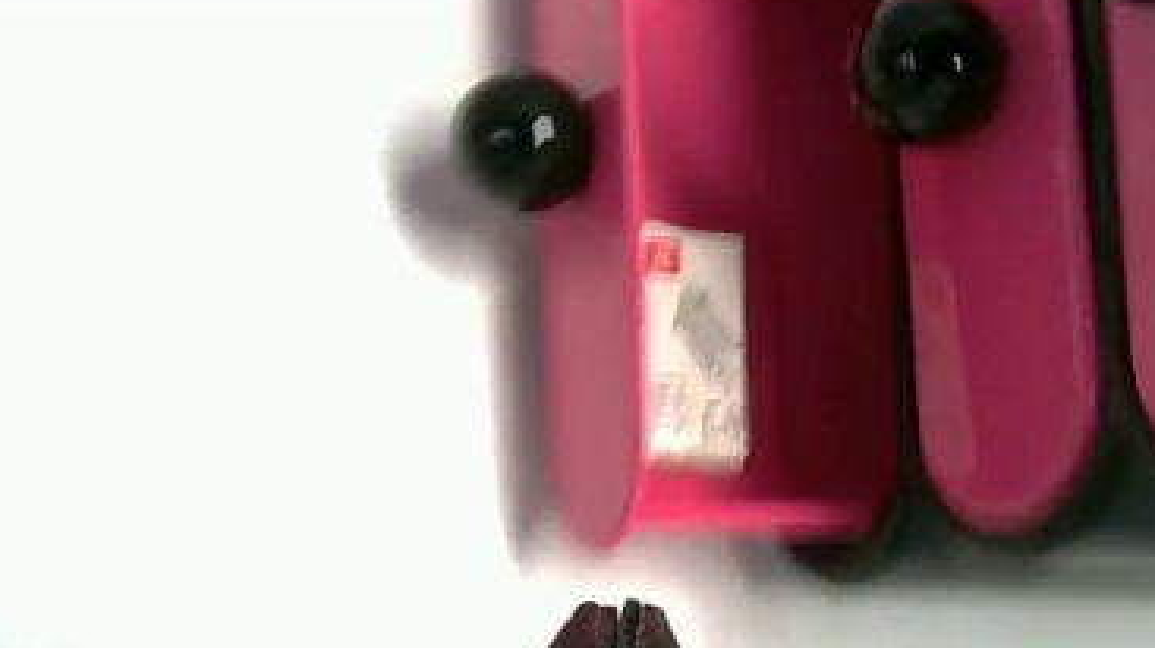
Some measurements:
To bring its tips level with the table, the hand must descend 134 mm.
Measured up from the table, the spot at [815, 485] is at 35 mm.
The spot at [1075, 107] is 121 mm above the table.
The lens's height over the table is 271 mm.
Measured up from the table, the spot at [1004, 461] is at 97 mm.
